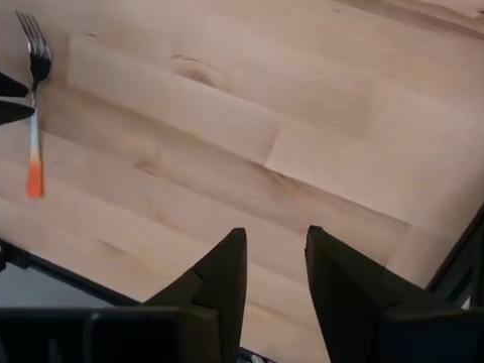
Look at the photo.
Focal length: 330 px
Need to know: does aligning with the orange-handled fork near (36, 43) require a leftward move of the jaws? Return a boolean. True
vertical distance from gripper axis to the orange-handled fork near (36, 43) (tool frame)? Up: 0.070 meters.
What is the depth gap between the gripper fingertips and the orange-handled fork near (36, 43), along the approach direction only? Around 0.202 meters.
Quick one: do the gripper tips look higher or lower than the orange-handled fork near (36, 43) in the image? Lower.
